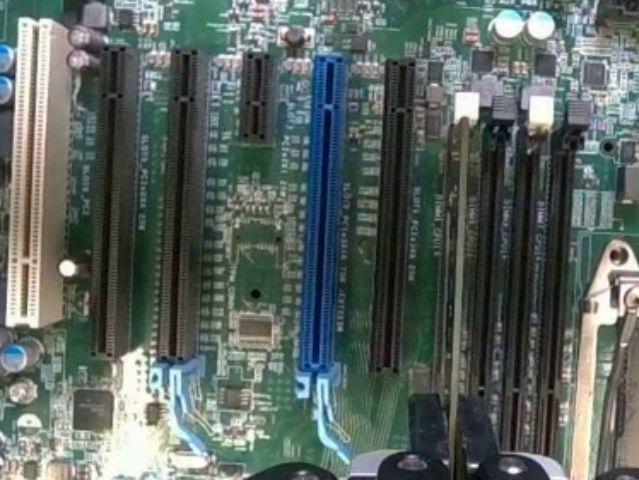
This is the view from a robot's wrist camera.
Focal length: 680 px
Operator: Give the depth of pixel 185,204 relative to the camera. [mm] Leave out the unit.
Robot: 194
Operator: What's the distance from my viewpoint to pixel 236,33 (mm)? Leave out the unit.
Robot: 199
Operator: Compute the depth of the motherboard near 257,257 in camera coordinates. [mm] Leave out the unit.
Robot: 201
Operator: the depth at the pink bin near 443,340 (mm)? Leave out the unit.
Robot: no pink bin in view
